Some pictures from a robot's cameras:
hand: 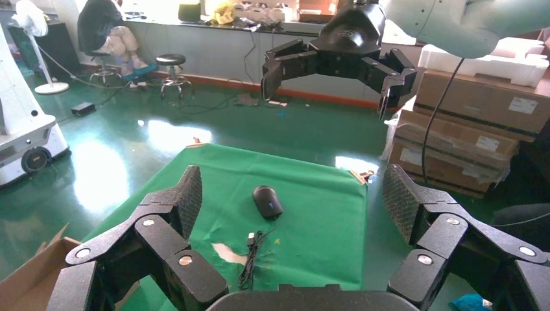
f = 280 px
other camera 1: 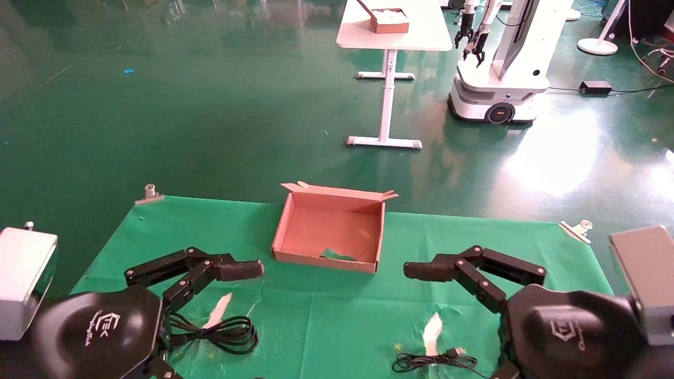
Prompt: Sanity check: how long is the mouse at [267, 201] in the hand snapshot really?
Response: Around 9.3 centimetres.

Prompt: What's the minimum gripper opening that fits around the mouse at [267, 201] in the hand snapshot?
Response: Around 5.9 centimetres.

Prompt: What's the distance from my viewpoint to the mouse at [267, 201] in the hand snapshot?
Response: Around 71.0 centimetres.

